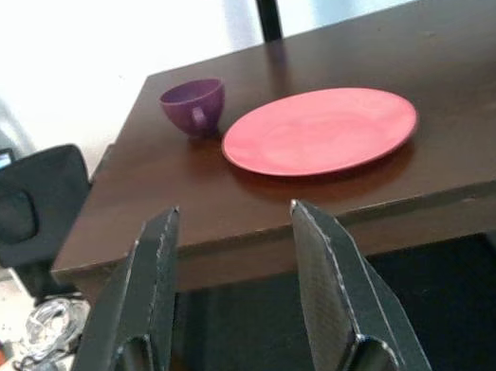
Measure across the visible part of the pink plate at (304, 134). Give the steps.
Real size ≈ 21.8 cm
Opposite edges: (222, 149), (417, 115)
Size in the image = √((417 − 222)² + (149 − 115)²) = 198 px
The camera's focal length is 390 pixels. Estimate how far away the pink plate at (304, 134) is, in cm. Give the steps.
Depth = focal length × real size / size in the image = 390 × 21.8 / 198 = 42.9 cm
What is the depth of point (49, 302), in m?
1.302
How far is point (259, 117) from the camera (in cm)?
52.4
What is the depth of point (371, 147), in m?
0.394
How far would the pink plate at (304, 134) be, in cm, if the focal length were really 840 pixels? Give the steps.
Depth = focal length × real size / size in the image = 840 × 21.8 / 198 = 92.5 cm
